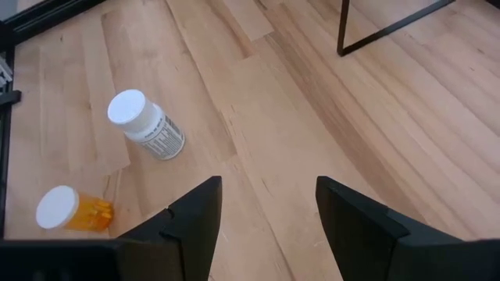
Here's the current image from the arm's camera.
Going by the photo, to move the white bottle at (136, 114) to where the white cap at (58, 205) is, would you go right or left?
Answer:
left
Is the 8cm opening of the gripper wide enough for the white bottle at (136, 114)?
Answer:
Yes
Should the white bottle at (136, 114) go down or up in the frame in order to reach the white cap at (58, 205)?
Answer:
down
